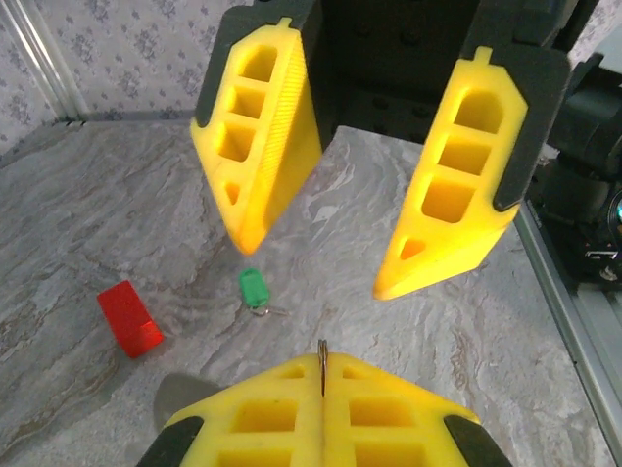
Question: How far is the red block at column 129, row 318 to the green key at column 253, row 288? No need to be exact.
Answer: 11 centimeters

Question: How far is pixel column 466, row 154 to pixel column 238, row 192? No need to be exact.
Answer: 6 centimeters

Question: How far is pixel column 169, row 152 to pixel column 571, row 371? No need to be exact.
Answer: 54 centimeters

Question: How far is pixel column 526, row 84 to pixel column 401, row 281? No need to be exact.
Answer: 6 centimeters

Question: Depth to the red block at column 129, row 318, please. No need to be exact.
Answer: 31 centimeters

